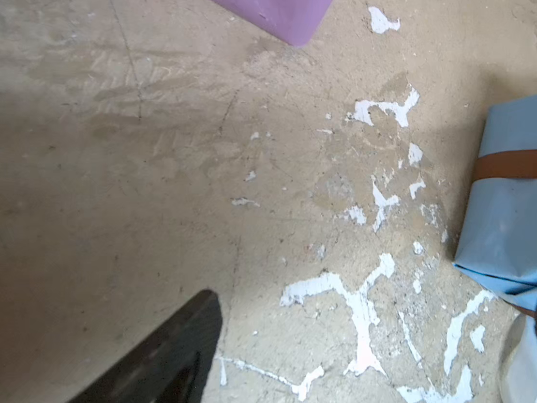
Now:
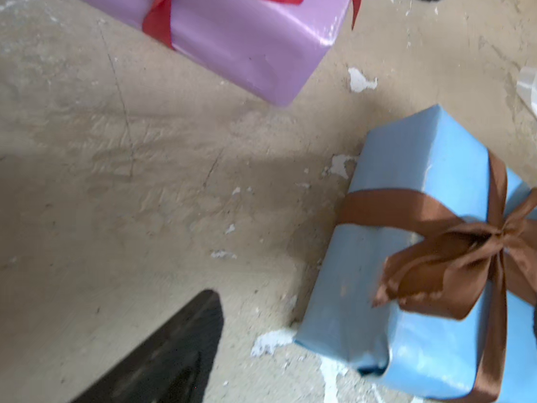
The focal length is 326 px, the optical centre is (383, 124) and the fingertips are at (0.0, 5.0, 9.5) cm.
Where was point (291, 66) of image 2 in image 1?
out of view
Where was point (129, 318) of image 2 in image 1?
[151, 267]
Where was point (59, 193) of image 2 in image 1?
[63, 134]
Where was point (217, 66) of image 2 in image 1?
out of view
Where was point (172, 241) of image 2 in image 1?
[190, 188]
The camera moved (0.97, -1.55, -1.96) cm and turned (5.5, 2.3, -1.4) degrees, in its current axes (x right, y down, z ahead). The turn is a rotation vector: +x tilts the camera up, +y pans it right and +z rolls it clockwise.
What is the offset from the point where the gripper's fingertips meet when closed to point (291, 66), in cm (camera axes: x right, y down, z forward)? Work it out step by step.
Match in image 1: out of view, so can't triangulate
Estimated depth ≈ 17.8 cm
Right of the camera ≈ -5.0 cm
Down from the camera ≈ -3.0 cm
Offset = (right, down, depth) − fingertips = (-5.0, -3.0, 17.8) − (0.0, 5.0, 9.5) = (-5.0, -8.0, 8.3) cm
Would closing now pinch that exact spot? no
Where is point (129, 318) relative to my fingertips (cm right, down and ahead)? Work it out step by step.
Match in image 1: (151, 267)
Lens distortion: small, but non-square pixels can throw off triangulation
Estimated depth ≈ 14.5 cm
Right of the camera ≈ -11.3 cm
Down from the camera ≈ 8.1 cm
Offset = (right, down, depth) − fingertips = (-11.3, 8.1, 14.5) − (0.0, 5.0, 9.5) = (-11.3, 3.1, 5.0) cm
Would closing now pinch that exact spot? no
